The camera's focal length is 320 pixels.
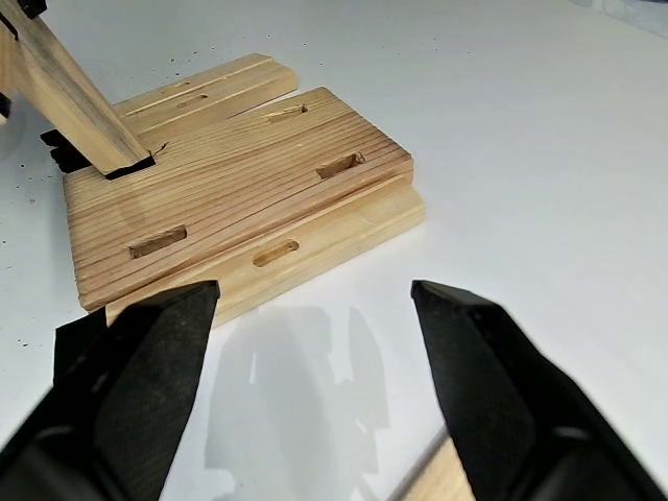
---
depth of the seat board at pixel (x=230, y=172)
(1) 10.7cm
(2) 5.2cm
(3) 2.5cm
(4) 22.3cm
4
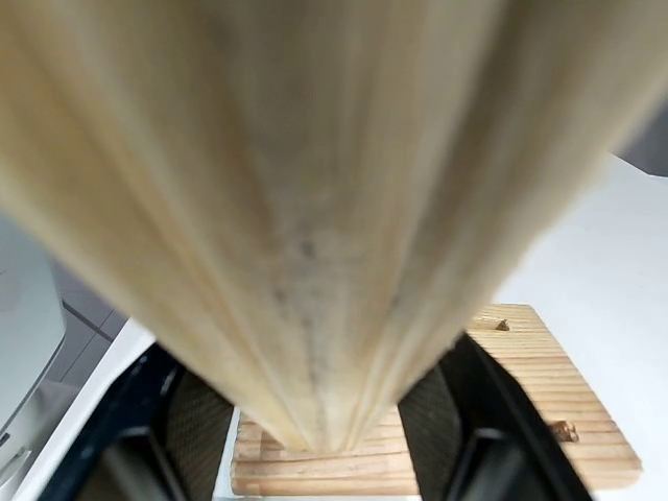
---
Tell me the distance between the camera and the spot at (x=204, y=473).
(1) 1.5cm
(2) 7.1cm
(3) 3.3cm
2
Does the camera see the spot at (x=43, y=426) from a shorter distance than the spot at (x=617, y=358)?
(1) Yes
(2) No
1
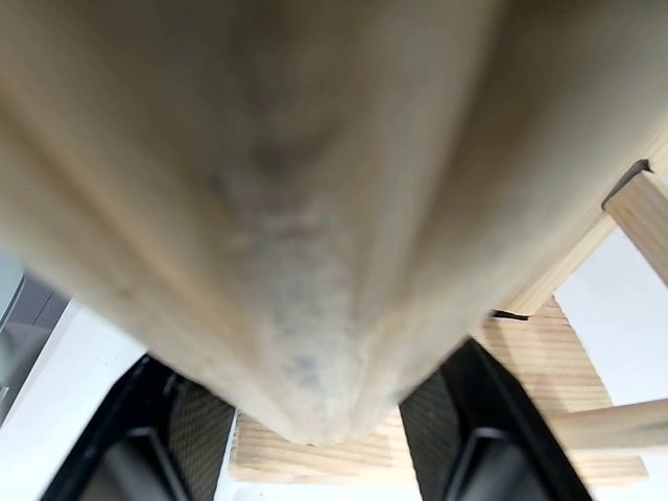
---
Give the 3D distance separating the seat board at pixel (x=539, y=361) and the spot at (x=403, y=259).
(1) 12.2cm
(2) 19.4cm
2
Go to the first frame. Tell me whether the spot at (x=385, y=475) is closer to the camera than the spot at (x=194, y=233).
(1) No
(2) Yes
2
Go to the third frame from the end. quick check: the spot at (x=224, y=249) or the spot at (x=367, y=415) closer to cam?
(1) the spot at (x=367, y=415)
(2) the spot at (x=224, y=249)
1
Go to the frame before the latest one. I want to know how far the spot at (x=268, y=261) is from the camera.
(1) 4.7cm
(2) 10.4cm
1
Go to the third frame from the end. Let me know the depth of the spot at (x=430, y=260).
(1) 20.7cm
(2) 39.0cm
1
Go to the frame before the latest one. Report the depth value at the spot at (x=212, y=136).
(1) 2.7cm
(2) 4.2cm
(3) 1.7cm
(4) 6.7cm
2
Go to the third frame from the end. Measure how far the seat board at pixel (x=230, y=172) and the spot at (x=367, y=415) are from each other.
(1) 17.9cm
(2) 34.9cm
1
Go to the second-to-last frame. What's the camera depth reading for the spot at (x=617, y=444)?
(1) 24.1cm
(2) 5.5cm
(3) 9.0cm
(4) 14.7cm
4
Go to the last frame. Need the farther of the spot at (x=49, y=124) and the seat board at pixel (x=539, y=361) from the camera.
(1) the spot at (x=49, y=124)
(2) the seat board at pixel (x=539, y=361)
2
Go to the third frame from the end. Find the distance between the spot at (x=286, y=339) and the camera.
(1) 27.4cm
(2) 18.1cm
2
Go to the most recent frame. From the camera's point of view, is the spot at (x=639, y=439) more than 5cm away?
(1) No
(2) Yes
2
